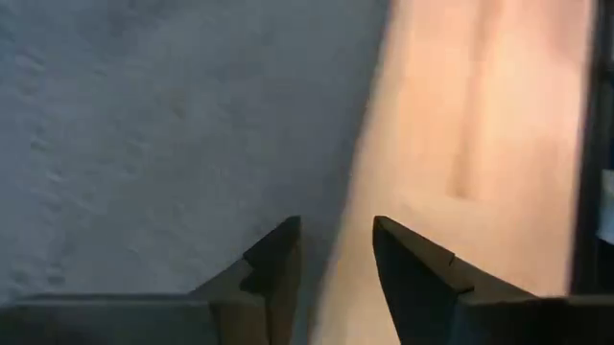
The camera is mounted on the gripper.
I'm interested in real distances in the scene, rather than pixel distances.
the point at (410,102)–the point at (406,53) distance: 23 mm
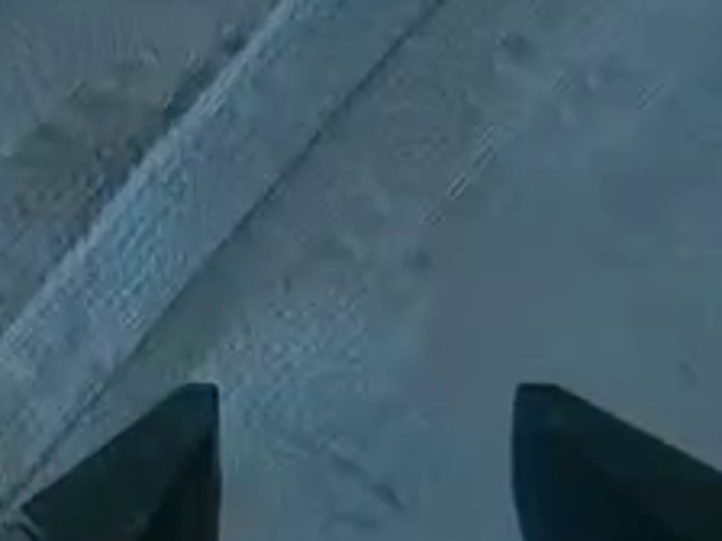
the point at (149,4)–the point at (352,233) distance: 41 mm
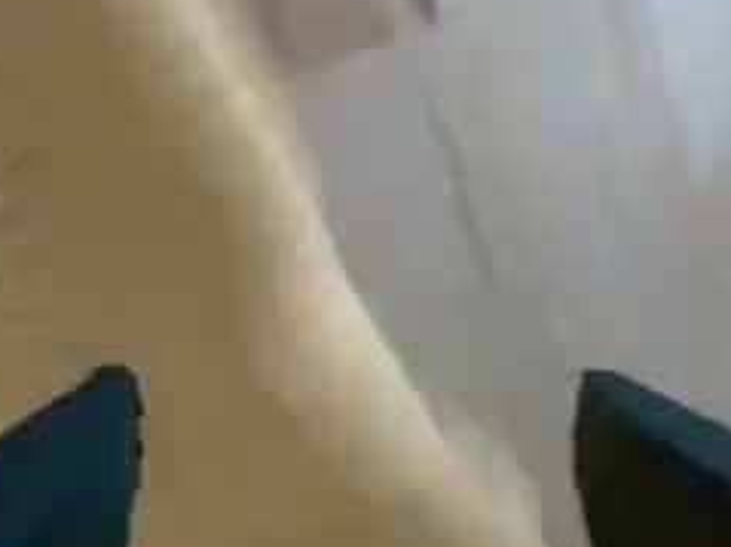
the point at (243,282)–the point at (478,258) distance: 47 mm
